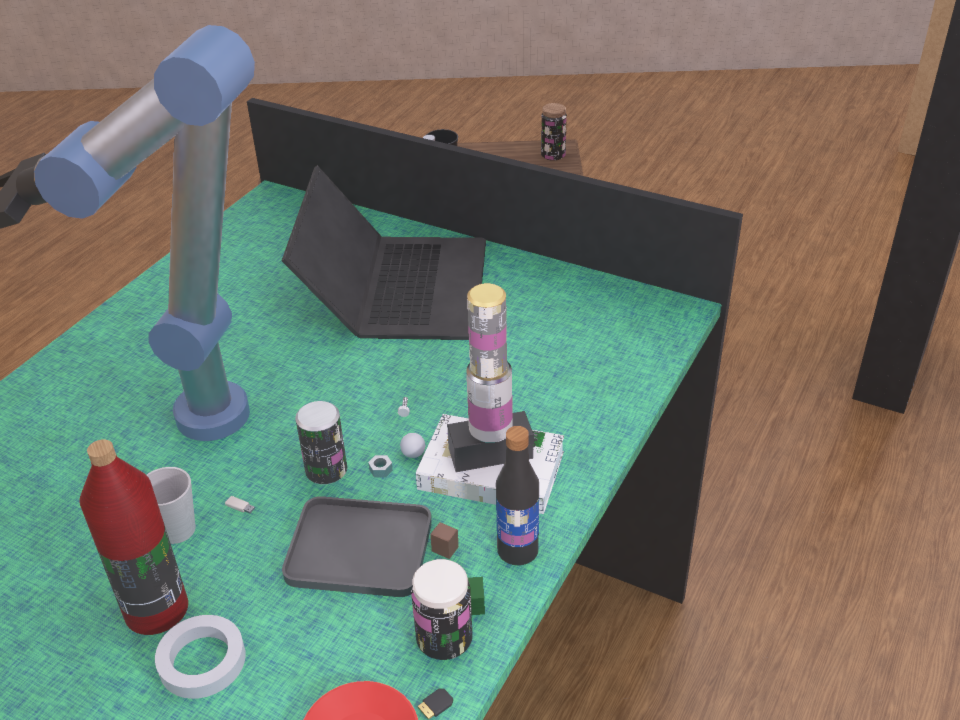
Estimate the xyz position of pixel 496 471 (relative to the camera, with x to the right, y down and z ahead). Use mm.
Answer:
(25, 169, 1629)

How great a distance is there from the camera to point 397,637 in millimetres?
1444

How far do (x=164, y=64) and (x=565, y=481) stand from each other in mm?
830

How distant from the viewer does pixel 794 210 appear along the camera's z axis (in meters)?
3.892

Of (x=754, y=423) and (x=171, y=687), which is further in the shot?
(x=754, y=423)

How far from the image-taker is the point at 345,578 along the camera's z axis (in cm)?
152.0

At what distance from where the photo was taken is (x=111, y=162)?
4.593 ft

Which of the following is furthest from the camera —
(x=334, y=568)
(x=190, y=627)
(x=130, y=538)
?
(x=334, y=568)

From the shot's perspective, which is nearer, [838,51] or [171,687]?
[171,687]

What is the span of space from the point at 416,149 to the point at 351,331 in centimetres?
43.0

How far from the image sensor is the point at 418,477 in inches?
64.39

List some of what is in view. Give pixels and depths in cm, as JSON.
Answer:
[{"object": "can", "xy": [321, 442], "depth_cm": 160.5}]

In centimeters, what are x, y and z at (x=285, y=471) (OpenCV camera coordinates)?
(-30.7, 17.6, 169.1)

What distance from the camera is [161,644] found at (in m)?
1.417

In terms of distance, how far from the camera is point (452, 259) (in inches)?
83.22

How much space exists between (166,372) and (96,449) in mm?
608

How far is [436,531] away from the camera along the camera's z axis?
153.4 centimetres

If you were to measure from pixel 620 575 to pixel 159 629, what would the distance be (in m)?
1.400
